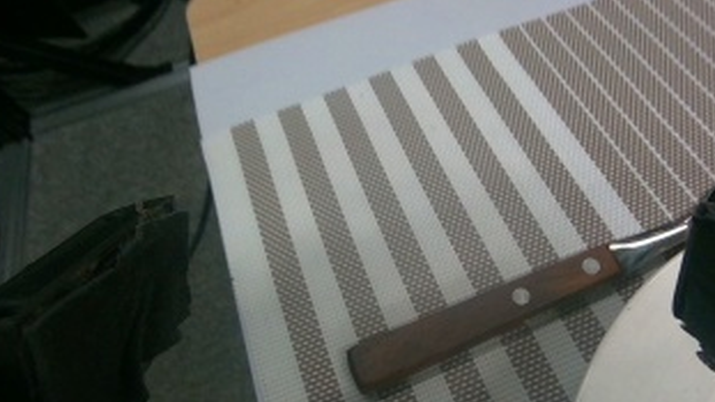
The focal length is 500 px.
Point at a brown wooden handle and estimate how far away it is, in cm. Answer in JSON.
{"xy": [410, 348], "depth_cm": 16.5}
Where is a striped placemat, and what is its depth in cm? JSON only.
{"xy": [541, 141], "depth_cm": 21.0}
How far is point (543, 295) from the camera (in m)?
0.169
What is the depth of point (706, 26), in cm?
23.2
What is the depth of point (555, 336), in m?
0.170
